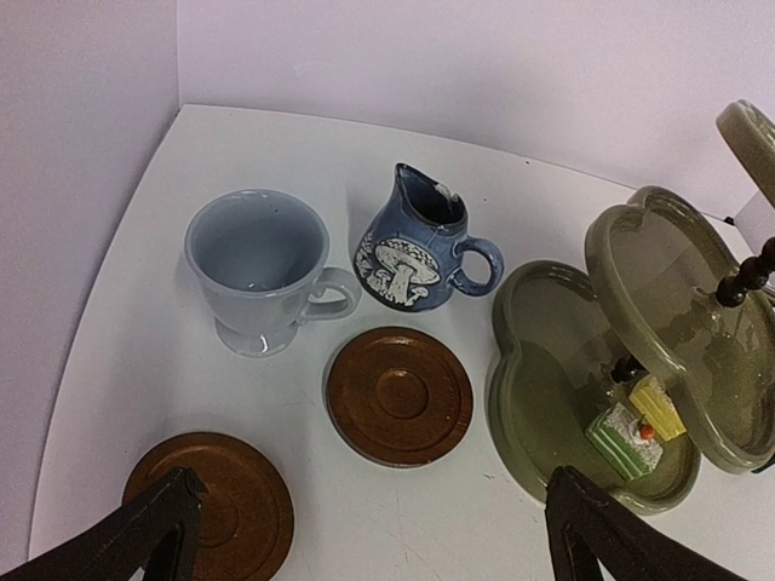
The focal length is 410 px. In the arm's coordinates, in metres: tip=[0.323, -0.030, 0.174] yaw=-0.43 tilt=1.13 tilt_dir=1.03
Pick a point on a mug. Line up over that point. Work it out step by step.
Mug: at (257, 242)
Spot straight below the gripper: (309, 536)
Error right in the image: about -0.059 m
Error up in the image: about 0.182 m
Image right, in the arm's axes = (cos(yaw), sin(yaw)) = (cos(-0.43), sin(-0.43)) = (0.909, -0.417)
Image up, in the arm's axes = (-sin(yaw), cos(yaw)) = (0.417, 0.909)
Move = error right * image right + error up * image up = -0.059 * (0.909, -0.417) + 0.182 * (0.417, 0.909) = (0.022, 0.190) m
New position = tip + move = (0.323, -0.030) + (0.022, 0.190) = (0.345, 0.160) m
Distance to move = sqrt(0.022^2 + 0.190^2) = 0.191 m
Lined up to begin with (within 0.02 m)? 0.191 >= 0.02, so no
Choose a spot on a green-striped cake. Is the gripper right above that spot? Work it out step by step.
Green-striped cake: at (614, 435)
Spot straight below the gripper: (309, 536)
Error right in the image: about 0.233 m
Error up in the image: about 0.065 m
Image right, in the arm's axes = (cos(yaw), sin(yaw)) = (cos(-0.43), sin(-0.43)) = (0.909, -0.417)
Image up, in the arm's axes = (-sin(yaw), cos(yaw)) = (0.417, 0.909)
Move = error right * image right + error up * image up = 0.233 * (0.909, -0.417) + 0.065 * (0.417, 0.909) = (0.239, -0.038) m
New position = tip + move = (0.323, -0.030) + (0.239, -0.038) = (0.562, -0.068) m
Distance to move = sqrt(0.239^2 + (-0.038)^2) = 0.242 m
Lined up (within 0.02 m)? 0.242 >= 0.02, so no
